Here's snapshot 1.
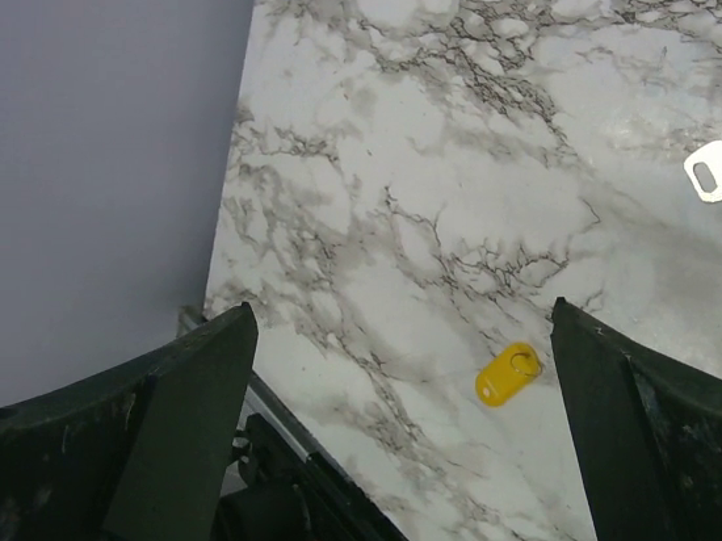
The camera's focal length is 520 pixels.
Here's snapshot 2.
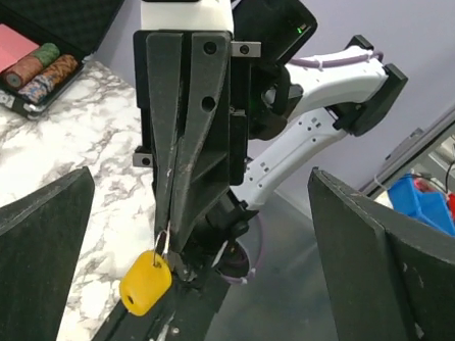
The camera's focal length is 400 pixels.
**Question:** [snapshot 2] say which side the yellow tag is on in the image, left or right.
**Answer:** left

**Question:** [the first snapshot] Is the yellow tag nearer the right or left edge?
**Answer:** right

